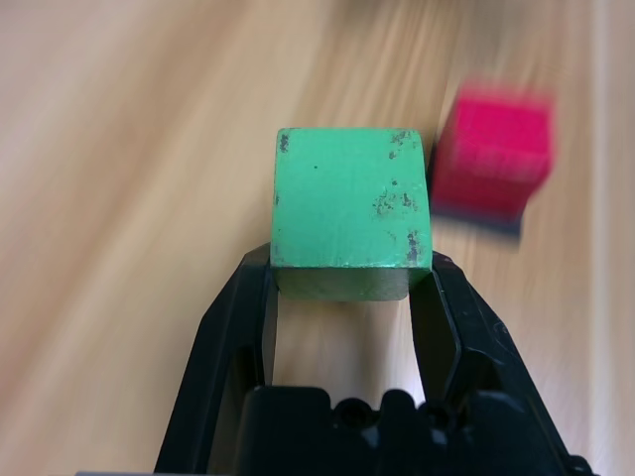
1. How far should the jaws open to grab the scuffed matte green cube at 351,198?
approx. 3.8 cm
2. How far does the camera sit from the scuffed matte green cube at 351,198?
approx. 9.5 cm
